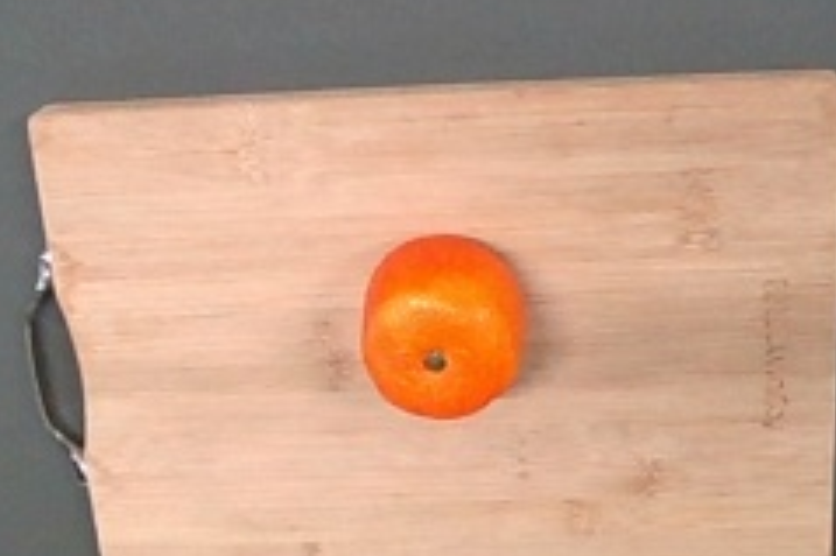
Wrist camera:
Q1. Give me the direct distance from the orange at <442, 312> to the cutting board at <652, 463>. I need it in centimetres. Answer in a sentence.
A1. A string stretched from the orange at <442, 312> to the cutting board at <652, 463> would measure 13.8cm.

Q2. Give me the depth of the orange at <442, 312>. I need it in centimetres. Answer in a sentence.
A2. Measured from the camera, the orange at <442, 312> is 51.2cm away.

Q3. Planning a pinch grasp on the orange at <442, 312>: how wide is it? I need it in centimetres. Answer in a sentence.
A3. To fit around the orange at <442, 312>, the fingers should spread 6.2cm.

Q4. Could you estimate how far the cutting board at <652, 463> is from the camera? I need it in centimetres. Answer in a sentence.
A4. The camera is separated from the cutting board at <652, 463> by 58.9cm.

